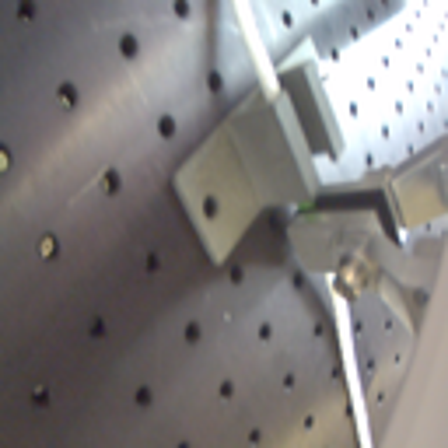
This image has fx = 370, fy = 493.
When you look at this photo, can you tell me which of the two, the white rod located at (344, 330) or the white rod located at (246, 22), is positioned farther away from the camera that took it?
The white rod located at (344, 330) is the more distant one.
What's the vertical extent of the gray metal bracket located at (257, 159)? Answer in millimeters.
It's 30 millimetres tall.
